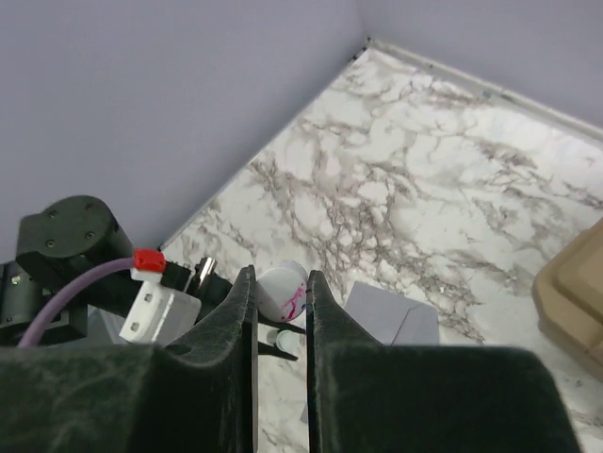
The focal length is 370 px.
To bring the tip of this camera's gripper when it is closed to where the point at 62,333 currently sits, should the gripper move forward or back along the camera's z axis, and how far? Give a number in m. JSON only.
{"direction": "forward", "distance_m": 0.158}

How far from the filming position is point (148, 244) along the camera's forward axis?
81.1 centimetres

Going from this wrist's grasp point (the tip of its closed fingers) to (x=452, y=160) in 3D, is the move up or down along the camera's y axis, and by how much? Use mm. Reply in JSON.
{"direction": "up", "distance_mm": 132}

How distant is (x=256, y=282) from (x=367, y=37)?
0.846 meters

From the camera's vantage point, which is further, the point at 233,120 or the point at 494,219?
the point at 233,120

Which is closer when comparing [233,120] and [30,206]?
[30,206]

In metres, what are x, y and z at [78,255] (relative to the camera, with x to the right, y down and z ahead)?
(-0.162, 0.019, 0.262)

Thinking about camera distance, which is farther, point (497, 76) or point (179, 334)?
point (497, 76)

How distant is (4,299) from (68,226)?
9.7 centimetres

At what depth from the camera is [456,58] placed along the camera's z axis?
2.204ft

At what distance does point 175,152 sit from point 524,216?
61.6cm

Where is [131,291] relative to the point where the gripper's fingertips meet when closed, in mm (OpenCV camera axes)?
(-143, 34, 167)

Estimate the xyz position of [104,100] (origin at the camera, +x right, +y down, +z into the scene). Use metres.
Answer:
(-0.324, -0.208, 0.592)

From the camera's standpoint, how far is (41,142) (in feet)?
1.877

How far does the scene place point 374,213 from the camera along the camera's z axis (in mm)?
625

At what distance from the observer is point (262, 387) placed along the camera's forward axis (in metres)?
0.101

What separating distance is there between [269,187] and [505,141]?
1.391 ft

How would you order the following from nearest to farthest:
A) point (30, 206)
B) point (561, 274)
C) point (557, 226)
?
1. point (561, 274)
2. point (557, 226)
3. point (30, 206)

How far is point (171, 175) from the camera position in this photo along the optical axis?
745 mm

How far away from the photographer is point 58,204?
28.5 cm

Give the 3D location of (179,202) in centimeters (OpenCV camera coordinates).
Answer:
(-26.9, -5.8, 79.6)

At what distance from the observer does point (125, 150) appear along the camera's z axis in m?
0.660

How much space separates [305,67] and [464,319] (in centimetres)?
59.3

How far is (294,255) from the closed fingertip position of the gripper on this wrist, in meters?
0.504

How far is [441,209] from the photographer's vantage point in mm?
581

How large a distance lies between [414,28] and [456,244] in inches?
17.02

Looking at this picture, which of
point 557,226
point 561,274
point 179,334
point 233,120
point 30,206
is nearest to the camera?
point 179,334
